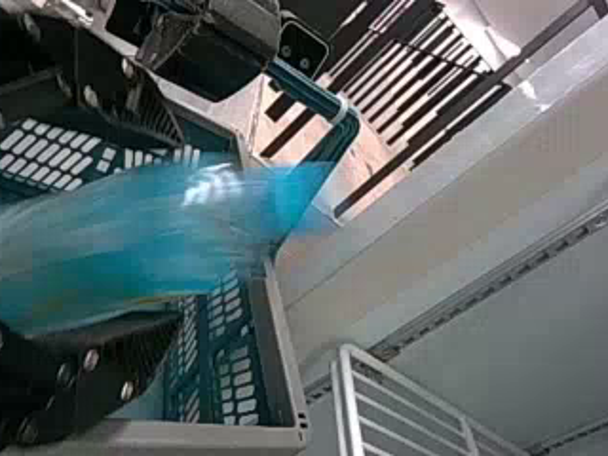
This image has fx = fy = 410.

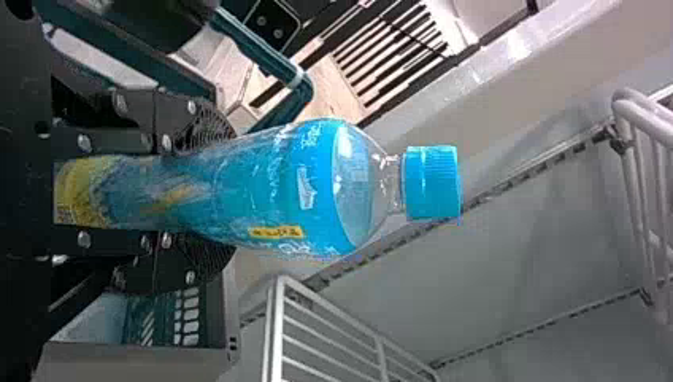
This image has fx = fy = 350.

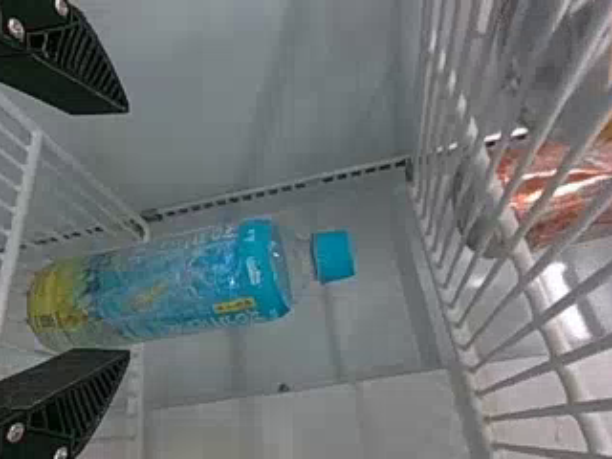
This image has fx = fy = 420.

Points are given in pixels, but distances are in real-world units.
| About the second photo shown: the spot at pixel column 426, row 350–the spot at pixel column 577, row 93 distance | 365 millimetres |
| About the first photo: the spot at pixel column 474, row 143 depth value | 247 millimetres |
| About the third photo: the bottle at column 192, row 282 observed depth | 235 millimetres |
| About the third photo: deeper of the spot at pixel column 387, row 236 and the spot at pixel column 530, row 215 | the spot at pixel column 387, row 236 |
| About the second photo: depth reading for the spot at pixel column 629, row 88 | 226 millimetres |
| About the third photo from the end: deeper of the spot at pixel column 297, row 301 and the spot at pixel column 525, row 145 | the spot at pixel column 297, row 301 |
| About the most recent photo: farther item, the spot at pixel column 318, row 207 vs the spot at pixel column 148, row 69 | the spot at pixel column 318, row 207 |
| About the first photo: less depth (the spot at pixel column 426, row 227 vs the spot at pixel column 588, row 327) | the spot at pixel column 426, row 227 |
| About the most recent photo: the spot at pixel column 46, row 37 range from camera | 111 millimetres |
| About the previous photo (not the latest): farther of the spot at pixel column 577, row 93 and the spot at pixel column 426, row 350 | the spot at pixel column 426, row 350 |
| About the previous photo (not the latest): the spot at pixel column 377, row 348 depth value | 385 millimetres |
